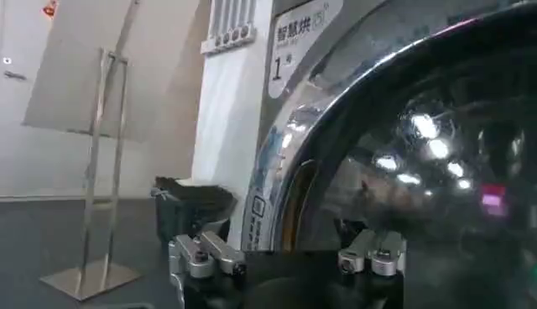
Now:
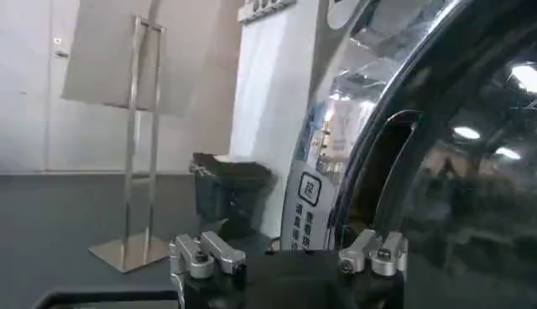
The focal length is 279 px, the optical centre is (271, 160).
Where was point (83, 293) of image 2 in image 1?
out of view
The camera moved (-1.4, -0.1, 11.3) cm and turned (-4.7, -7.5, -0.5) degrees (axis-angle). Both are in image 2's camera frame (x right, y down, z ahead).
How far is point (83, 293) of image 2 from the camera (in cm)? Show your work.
Same point in image 1: out of view, so can't triangulate
Estimated depth ≈ 62.2 cm
